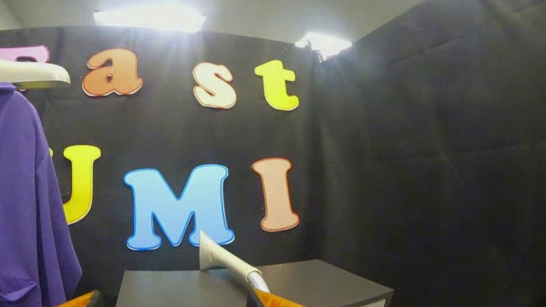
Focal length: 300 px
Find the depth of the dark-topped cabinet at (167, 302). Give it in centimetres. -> Close to 44 centimetres.
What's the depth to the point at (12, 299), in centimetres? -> About 25 centimetres from the camera.
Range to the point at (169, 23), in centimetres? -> The depth is 272 centimetres.
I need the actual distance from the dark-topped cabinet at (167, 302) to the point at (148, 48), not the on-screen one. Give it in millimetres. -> I'd say 1073 millimetres.
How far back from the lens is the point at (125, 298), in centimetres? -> Depth: 43 centimetres.
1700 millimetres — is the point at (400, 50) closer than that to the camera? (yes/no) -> yes
